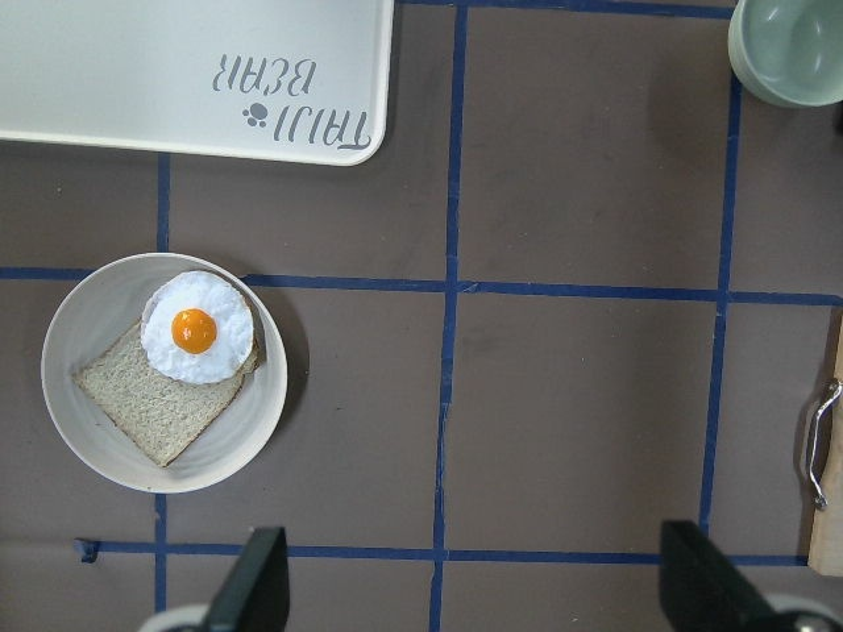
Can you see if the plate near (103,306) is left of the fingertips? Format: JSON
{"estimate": true}
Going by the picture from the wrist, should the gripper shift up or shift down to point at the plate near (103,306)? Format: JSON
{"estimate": "up"}
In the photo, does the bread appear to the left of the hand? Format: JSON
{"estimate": true}
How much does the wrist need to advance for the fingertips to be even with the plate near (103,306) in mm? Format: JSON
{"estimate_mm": 351}
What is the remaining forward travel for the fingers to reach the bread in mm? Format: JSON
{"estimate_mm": 345}
